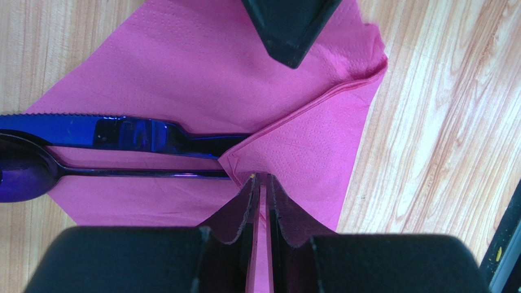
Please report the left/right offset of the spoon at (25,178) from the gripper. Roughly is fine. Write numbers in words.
Left by thirteen centimetres
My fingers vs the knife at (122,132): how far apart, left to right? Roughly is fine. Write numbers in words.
Left by eight centimetres
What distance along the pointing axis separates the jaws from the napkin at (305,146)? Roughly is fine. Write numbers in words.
Two centimetres
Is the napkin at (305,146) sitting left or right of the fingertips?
Right
